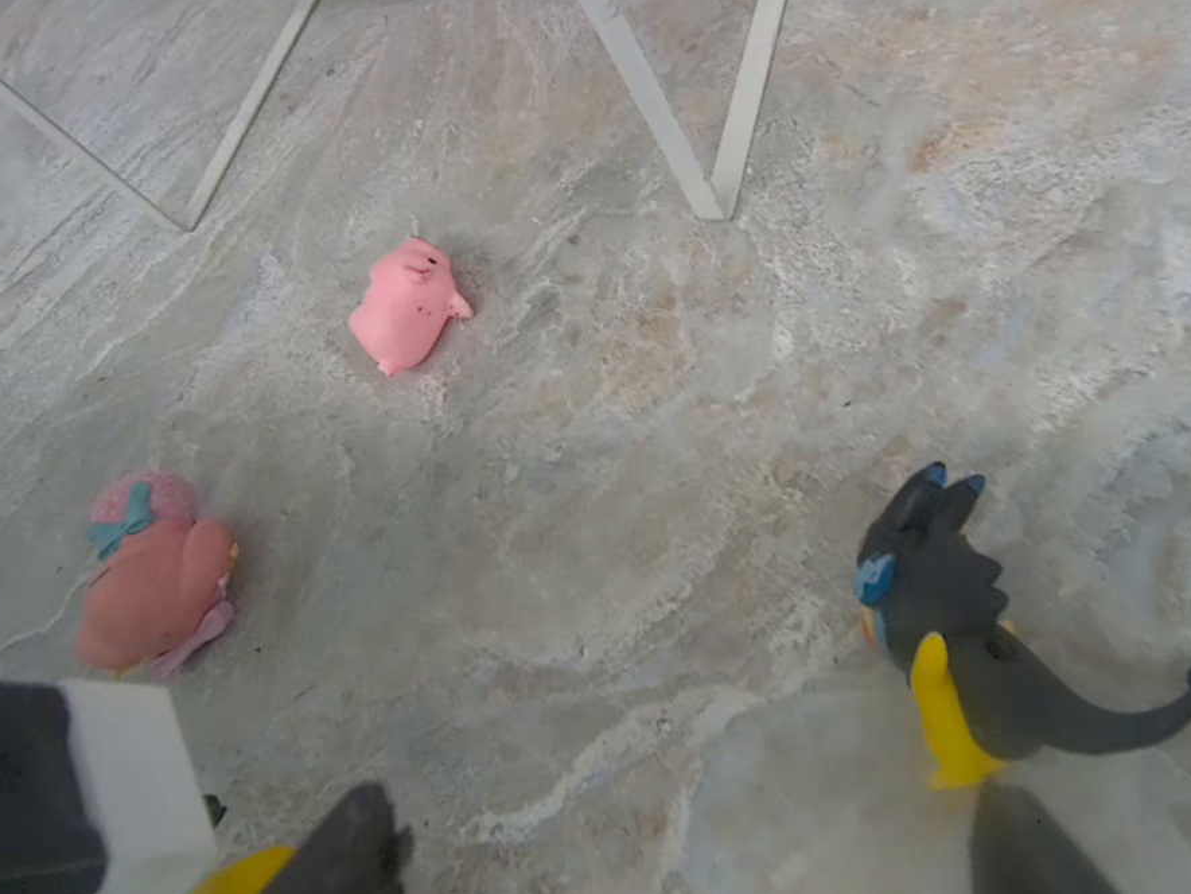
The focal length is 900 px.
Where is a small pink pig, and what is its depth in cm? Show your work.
Pixel: (408, 304)
Edges: (373, 267), (436, 340)
Apparent size = sqrt((436 - 373)^2 + (340 - 267)^2) = 96 px
Real size ≈ 3.4 cm
Depth = focal length * real size / apparent size = 900 * 3.4 / 96 = 31.9 cm
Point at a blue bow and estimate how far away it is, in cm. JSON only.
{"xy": [112, 535], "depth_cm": 32.2}
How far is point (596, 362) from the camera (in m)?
0.321
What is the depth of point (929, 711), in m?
0.203
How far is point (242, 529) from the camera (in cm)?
34.3
